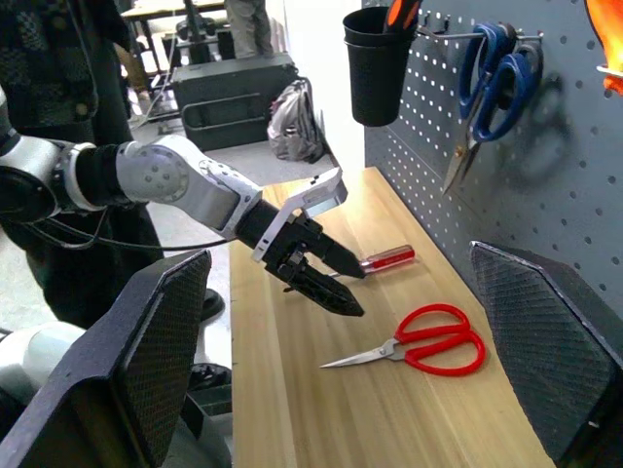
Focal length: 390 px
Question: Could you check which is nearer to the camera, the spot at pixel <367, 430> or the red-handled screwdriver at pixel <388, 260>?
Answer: The spot at pixel <367, 430>

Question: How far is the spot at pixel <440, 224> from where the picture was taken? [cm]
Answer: 55.2cm

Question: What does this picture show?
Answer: A robot arm reaches over a wooden work surface with red-handled scissors and a screwdriver on it, beside a grey pegboard holding a black cup and blue-handled scissors, with the camera's own gripper fingers at the edges.

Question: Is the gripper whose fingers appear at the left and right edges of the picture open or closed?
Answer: It is open.

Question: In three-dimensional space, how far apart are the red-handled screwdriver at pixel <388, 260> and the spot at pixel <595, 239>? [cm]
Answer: 24.5cm

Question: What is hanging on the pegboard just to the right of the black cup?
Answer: A pair of scissors with blue handles.

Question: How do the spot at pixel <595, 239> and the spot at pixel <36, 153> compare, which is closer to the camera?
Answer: The spot at pixel <595, 239>

